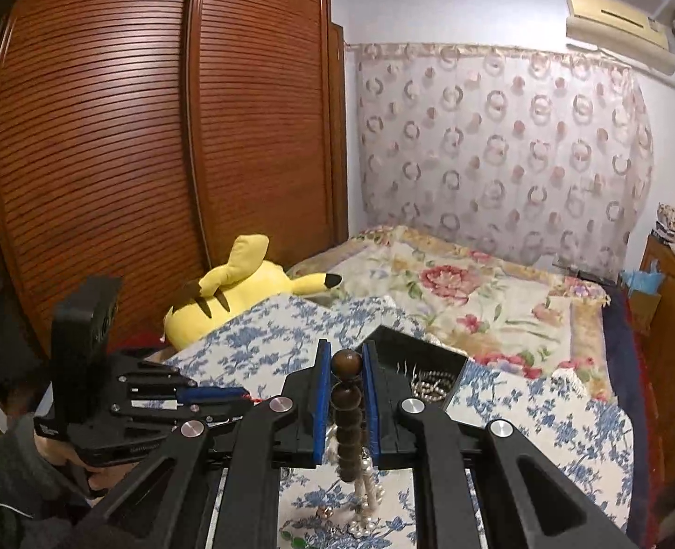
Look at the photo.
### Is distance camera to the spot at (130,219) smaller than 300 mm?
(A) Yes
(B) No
(B) No

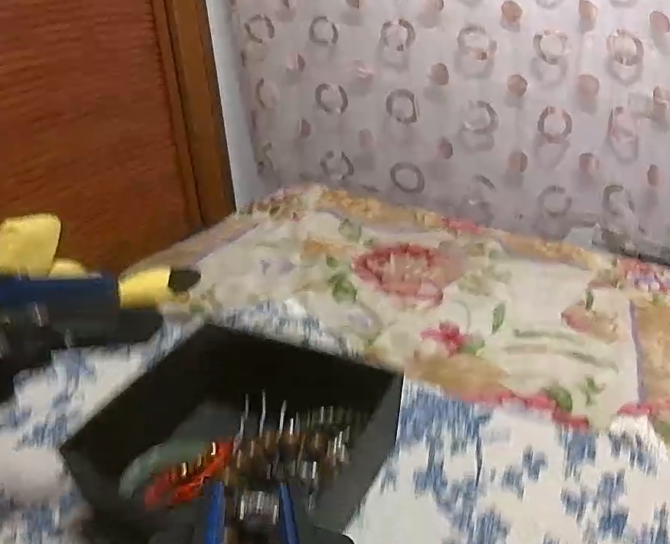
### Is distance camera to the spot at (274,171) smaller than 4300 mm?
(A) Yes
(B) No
(A) Yes

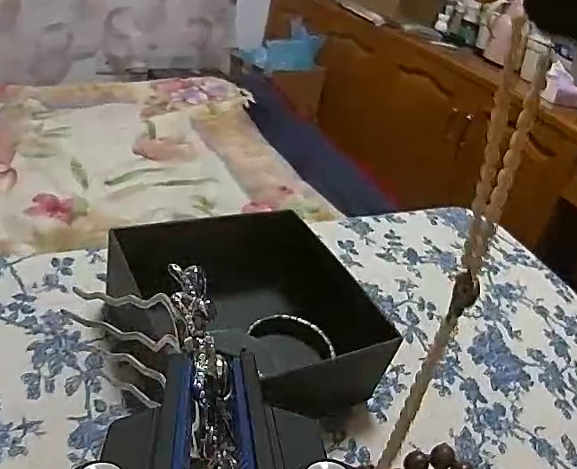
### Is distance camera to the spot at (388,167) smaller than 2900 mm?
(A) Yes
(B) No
(A) Yes

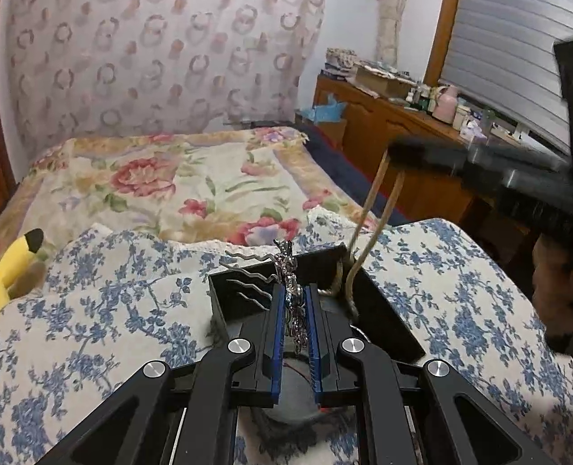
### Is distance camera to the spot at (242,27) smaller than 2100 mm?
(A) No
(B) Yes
(B) Yes

